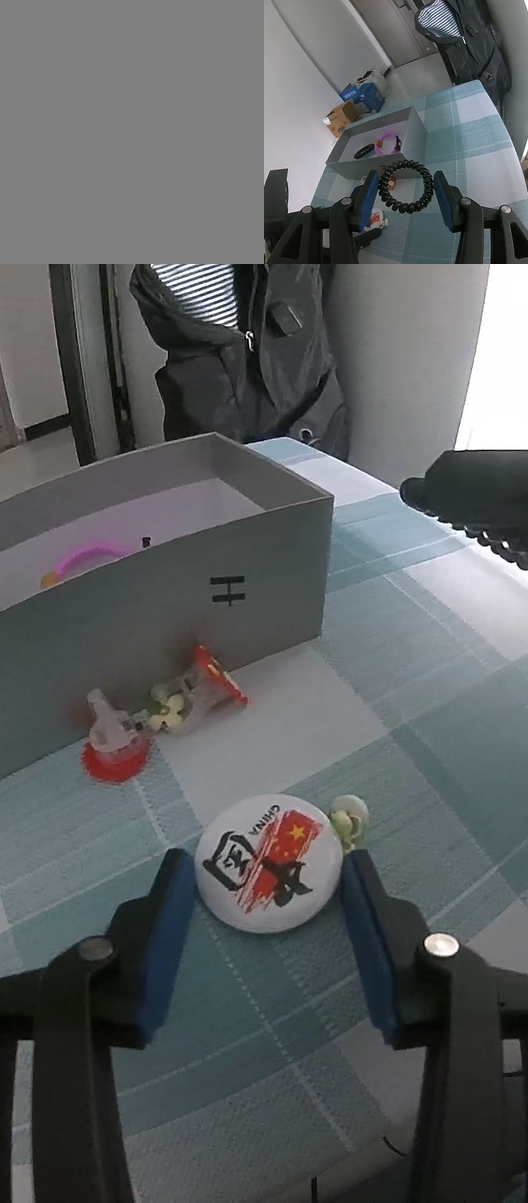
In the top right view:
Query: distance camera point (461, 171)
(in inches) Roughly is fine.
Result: 7 in
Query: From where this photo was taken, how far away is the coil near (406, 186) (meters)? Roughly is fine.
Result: 0.20 m
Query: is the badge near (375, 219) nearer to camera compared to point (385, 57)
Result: Yes
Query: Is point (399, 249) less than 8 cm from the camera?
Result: No
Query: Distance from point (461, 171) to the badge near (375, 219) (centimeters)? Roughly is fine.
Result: 14 cm
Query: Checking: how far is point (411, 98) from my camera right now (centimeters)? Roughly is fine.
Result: 130 cm
